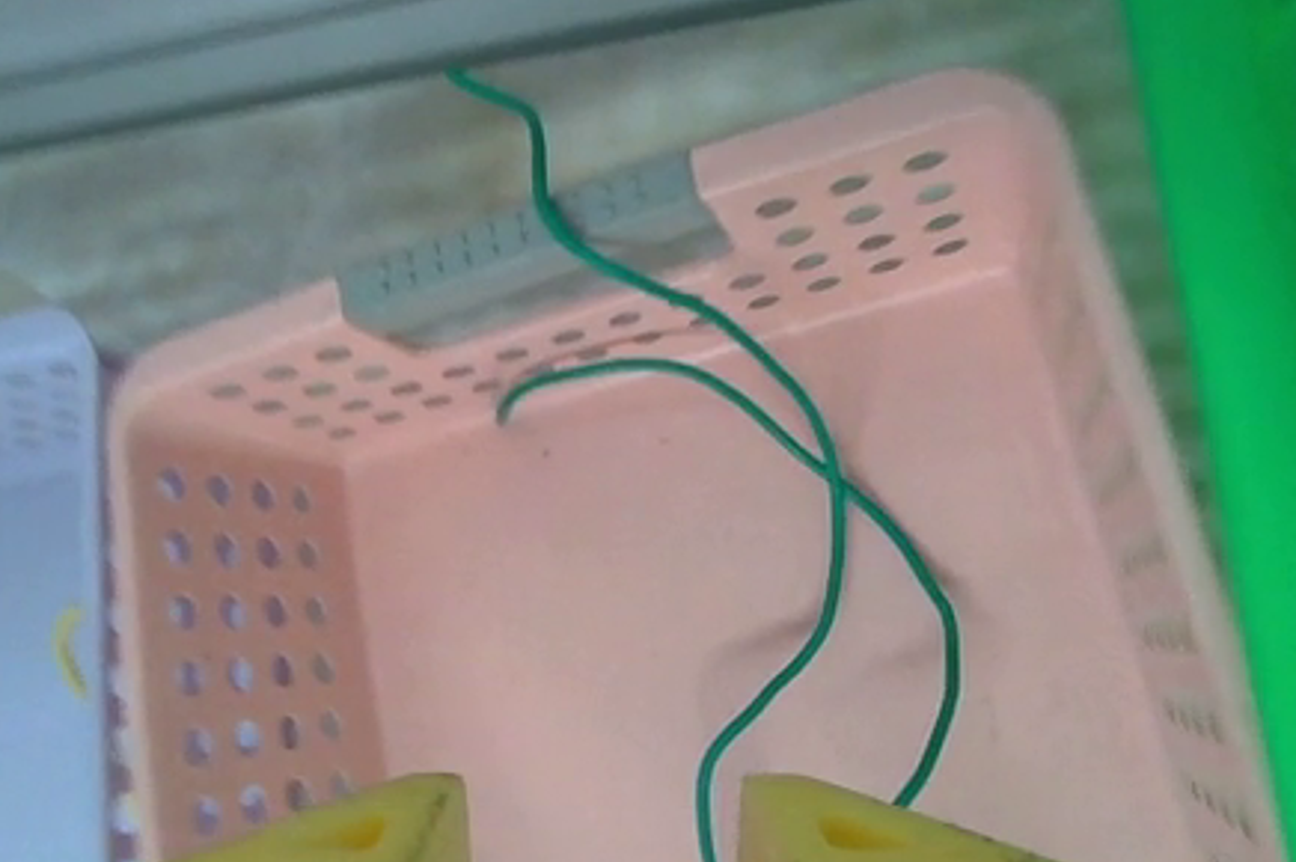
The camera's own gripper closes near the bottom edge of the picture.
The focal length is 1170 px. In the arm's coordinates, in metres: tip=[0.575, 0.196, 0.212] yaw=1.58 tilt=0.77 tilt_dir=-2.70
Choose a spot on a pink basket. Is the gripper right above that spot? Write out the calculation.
Pink basket: pixel (215, 560)
Going straight down, the gripper lands at: (917, 726)
Error right in the picture ≈ -0.156 m
Error up in the picture ≈ 0.039 m
Picture right, in the arm's axes = (cos(yaw), sin(yaw)) = (cos(1.58), sin(1.58)) = (-0.009, 1.000)
Picture up, in the arm's axes = (-sin(yaw), cos(yaw)) = (-1.000, -0.009)
Move = error right · picture right + error up · picture up = -0.156 · (-0.009, 1.000) + 0.039 · (-1.000, -0.009) = (-0.038, -0.156) m
New position = tip + move = (0.575, 0.196) + (-0.038, -0.156) = (0.537, 0.040) m
Length of the move = √((-0.038)² + (-0.156)²) = 0.161 m
Lined up (within 0.02 m)? 0.161 ≥ 0.02, so no
